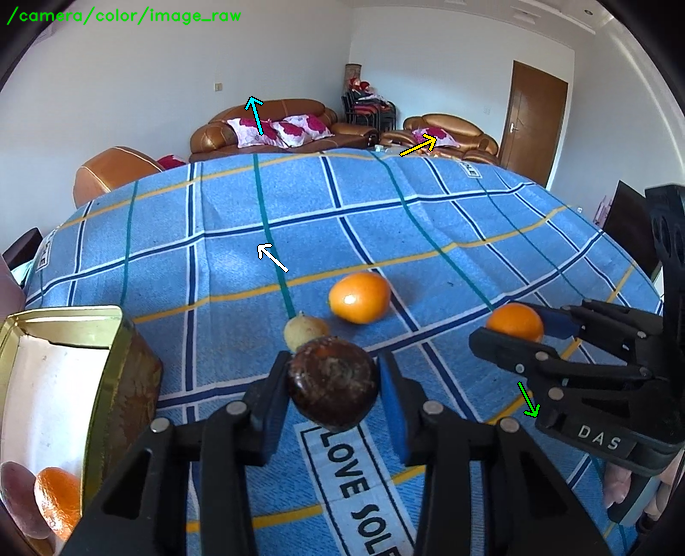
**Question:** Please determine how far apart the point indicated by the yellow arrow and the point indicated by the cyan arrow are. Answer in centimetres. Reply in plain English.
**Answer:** The Euclidean distance from the point indicated by the yellow arrow to the point indicated by the cyan arrow measures 219.2 centimeters.

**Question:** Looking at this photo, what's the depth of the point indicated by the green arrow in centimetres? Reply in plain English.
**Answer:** From the lens, the point indicated by the green arrow is about 12.2 centimeters away.

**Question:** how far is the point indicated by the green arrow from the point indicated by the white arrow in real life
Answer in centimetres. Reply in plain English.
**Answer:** The segment joining the point indicated by the white arrow and the point indicated by the green arrow has a length of 26.2 centimeters.

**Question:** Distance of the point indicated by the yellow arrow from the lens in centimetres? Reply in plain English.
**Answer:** The estimated depth of the point indicated by the yellow arrow from the camera is 261.4 centimeters.

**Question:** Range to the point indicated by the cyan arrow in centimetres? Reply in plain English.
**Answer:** The point indicated by the cyan arrow has a depth from the camera of 220.4 centimeters.

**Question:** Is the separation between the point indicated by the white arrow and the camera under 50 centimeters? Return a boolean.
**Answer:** True

